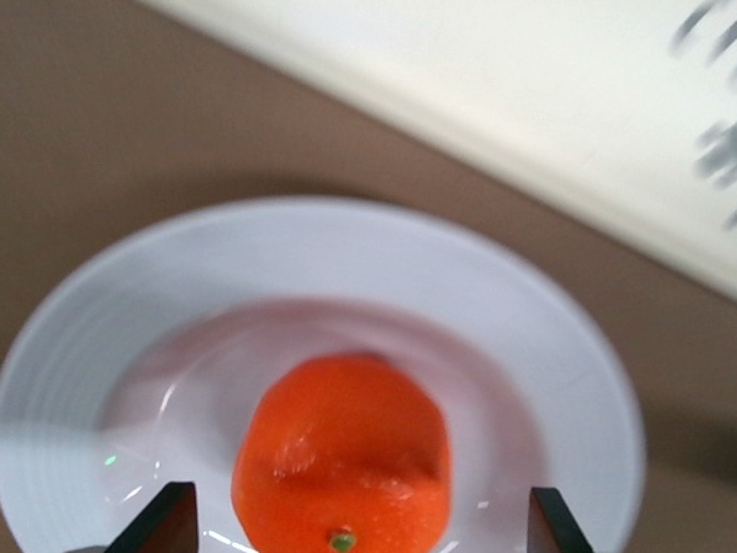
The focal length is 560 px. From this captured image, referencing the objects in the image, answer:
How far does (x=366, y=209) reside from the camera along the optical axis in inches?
6.26

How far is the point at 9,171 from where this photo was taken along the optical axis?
0.177 meters

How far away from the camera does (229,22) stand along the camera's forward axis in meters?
0.156

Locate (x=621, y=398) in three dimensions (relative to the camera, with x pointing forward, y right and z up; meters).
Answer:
(0.174, 0.081, -0.039)

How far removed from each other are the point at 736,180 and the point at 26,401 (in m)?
0.235

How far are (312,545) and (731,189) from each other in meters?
0.167

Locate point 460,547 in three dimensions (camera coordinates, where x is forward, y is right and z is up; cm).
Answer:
(21.5, 3.6, -10.8)

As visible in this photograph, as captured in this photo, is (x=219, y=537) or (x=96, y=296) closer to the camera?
(x=96, y=296)

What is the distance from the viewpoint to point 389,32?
0.155m

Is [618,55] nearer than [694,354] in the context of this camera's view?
Yes

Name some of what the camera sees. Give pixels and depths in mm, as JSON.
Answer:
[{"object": "plate", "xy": [554, 370], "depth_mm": 176}]

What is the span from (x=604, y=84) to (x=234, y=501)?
0.544ft

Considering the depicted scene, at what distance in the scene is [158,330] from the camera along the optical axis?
0.609 ft

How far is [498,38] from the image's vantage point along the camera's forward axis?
155mm

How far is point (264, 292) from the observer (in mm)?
175

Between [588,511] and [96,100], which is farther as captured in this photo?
[588,511]

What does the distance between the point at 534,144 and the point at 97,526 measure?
7.95 inches

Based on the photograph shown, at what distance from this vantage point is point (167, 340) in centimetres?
19.3
